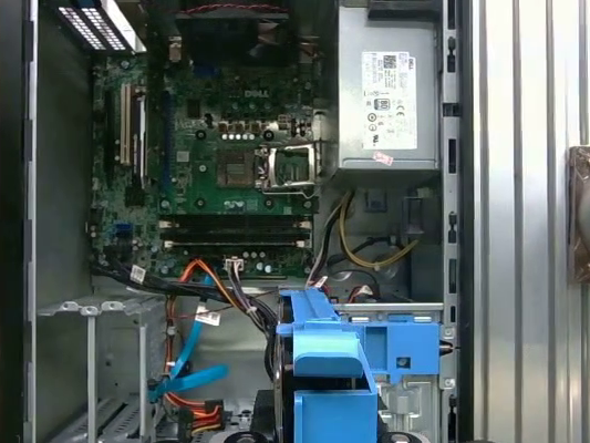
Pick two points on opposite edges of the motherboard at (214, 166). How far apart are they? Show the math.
True size ≈ 24.6 cm
Endpoints: (93, 163), (317, 170)
Size in the image = √((317 - 93)² + (170 - 163)²) = 224 px
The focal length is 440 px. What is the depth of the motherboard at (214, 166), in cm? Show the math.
Depth = focal length × true size / size in the image = 440 × 24.6 / 224 = 48.3 cm
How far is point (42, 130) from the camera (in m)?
0.360
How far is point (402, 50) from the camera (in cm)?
34.6
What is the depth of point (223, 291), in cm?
42.7
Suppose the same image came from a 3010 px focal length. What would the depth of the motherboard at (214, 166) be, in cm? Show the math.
Depth = focal length × true size / size in the image = 3010 × 24.6 / 224 = 330.6 cm
